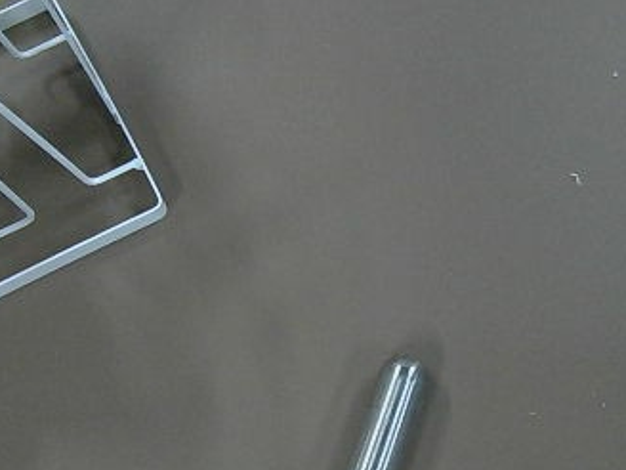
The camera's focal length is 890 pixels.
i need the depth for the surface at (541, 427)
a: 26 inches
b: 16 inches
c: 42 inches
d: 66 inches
b: 16 inches
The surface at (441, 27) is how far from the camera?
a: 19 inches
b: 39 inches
a: 19 inches
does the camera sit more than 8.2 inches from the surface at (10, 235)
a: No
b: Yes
b: Yes
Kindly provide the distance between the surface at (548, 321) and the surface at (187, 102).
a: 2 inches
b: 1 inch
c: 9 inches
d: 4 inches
c: 9 inches
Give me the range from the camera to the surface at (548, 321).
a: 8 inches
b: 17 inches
b: 17 inches
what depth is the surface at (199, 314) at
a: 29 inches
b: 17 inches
b: 17 inches
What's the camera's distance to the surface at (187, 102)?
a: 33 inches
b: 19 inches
b: 19 inches
